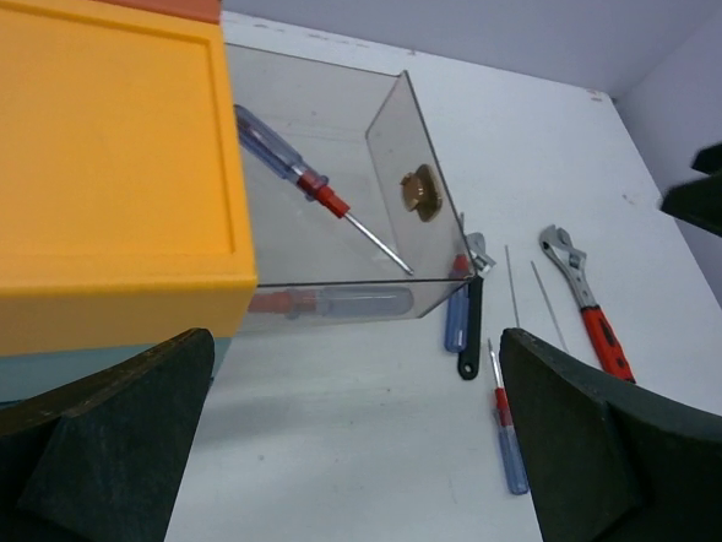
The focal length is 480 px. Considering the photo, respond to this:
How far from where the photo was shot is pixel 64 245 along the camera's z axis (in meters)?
0.184

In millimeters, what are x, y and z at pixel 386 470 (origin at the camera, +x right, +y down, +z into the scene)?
(23, 177, 420)

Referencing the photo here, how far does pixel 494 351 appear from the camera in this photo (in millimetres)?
525

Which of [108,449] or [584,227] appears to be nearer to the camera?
[108,449]

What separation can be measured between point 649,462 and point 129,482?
0.321 feet

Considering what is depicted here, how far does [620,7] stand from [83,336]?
2.845ft

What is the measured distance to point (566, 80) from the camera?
2.835ft

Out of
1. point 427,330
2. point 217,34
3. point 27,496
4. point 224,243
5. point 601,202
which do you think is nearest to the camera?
point 27,496

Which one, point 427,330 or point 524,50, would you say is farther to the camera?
point 524,50

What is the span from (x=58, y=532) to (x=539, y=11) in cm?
83.6

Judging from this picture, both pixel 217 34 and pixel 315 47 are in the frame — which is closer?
pixel 217 34

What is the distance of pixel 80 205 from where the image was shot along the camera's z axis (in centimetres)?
19.3

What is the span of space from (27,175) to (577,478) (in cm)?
21.5

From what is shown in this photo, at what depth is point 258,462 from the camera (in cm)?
38.5

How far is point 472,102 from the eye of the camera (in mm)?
730

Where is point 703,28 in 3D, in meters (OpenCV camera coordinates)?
(0.588, -0.416, 0.810)

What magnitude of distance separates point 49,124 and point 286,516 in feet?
1.035

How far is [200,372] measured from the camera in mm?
140

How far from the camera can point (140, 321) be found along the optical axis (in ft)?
0.709

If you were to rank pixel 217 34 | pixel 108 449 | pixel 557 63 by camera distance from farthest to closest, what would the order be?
1. pixel 557 63
2. pixel 217 34
3. pixel 108 449

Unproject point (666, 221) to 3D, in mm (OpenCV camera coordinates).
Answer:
(513, -83, 786)

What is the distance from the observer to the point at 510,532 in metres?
0.433

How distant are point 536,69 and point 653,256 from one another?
37.2cm
